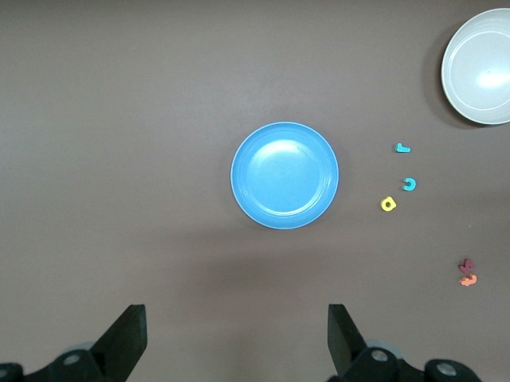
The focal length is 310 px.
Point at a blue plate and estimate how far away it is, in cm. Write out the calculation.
Position in the image: (284, 174)
Endpoints: (246, 213), (323, 137)
Size in pixels = √((323 − 246)² + (213 − 137)²) = 108 px
True size ≈ 19.8 cm
Depth = focal length × true size / size in pixels = 310 × 19.8 / 108 = 56.8 cm
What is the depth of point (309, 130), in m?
0.561
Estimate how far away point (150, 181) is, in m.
0.586
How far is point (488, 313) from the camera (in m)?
0.629
